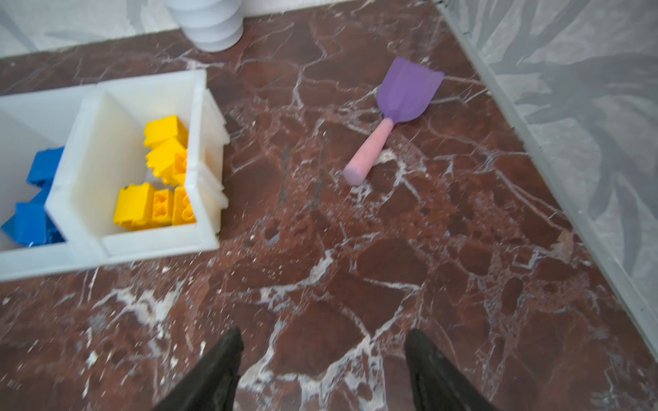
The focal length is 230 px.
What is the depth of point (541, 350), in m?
0.21
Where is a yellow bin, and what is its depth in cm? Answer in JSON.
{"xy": [142, 241], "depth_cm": 22.2}
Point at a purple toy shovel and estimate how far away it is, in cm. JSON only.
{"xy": [398, 106], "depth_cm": 31.5}
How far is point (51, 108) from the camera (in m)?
0.26
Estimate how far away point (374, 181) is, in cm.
28.7
